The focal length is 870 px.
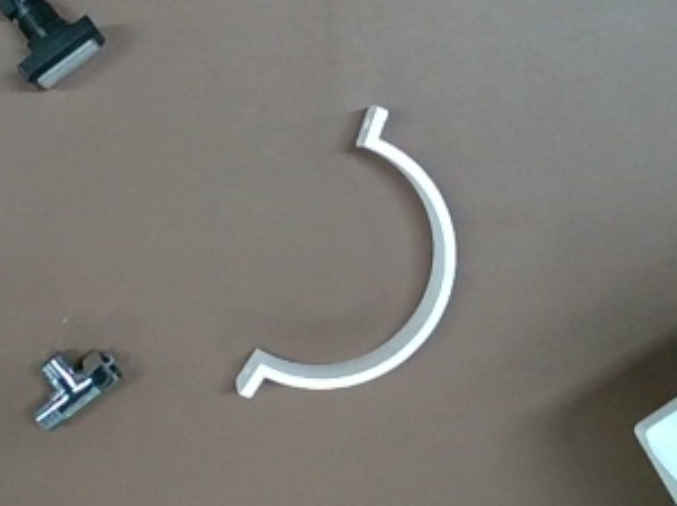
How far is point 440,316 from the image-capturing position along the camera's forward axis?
1.817ft

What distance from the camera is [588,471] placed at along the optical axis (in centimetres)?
61.0

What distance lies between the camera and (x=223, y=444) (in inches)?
21.91

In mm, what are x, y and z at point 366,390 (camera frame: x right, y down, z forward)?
(16, 88, 570)

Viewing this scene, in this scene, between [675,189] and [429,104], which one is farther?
[675,189]

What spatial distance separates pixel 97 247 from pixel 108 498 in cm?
16.3

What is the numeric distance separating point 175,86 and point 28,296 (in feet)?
0.521

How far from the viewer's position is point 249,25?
51.9cm

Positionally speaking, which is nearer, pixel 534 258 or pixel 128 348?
pixel 128 348

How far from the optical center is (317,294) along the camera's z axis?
21.79 inches

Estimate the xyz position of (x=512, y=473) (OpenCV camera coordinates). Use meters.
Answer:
(0.111, 0.145, 0.599)

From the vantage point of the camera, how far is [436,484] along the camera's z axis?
59.0cm

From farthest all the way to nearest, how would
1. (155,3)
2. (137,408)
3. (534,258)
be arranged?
(534,258), (137,408), (155,3)

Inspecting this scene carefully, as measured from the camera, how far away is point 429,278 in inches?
22.27

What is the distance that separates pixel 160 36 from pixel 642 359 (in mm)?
374

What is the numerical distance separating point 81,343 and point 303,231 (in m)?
0.155

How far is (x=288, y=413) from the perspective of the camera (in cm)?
56.2

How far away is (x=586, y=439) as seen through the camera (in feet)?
1.988

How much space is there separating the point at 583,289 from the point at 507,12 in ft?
0.603

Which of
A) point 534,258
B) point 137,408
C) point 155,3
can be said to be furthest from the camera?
point 534,258

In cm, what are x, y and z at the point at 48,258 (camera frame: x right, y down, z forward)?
(-17.8, 0.4, 51.6)

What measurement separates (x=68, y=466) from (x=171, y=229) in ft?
0.545

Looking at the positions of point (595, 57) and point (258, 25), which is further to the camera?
point (595, 57)
